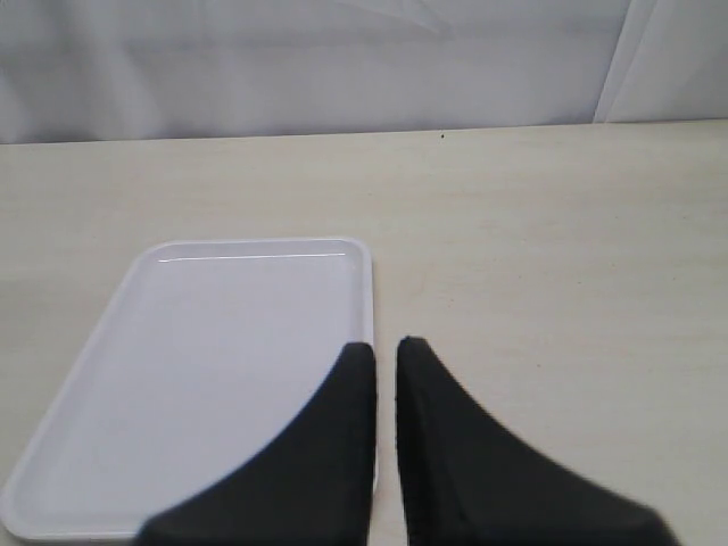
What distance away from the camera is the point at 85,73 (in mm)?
656

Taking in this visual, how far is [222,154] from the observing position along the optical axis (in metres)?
0.65

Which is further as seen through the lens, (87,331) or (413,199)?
(413,199)

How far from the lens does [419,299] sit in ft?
1.41

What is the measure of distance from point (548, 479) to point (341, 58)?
0.63 meters

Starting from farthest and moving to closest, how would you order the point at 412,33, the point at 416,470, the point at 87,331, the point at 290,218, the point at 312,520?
the point at 412,33 > the point at 290,218 > the point at 87,331 > the point at 416,470 > the point at 312,520

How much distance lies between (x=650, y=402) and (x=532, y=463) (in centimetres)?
32.4

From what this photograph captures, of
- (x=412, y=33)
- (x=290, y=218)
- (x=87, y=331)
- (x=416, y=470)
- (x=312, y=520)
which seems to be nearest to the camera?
(x=312, y=520)

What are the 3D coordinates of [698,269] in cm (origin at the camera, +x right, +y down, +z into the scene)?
(27.0, 1.5, 45.4)

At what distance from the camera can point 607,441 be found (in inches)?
12.70

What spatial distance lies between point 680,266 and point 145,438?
16.39 inches

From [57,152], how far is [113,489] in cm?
48.2

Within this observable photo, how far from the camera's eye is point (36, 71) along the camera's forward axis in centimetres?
65.4

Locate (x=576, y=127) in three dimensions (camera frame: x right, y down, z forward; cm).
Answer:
(26.3, -15.1, 69.5)

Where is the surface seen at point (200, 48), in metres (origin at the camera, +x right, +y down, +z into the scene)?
(-0.183, -0.229, 0.638)

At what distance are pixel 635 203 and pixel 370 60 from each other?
324 mm

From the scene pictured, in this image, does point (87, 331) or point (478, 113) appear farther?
point (478, 113)

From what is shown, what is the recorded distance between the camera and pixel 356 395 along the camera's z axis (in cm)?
9.0

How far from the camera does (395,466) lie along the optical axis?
32.0 centimetres

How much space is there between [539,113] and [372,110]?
0.672ft

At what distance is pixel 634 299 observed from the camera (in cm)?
42.5

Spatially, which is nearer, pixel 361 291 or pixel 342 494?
pixel 342 494

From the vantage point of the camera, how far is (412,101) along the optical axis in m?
0.68
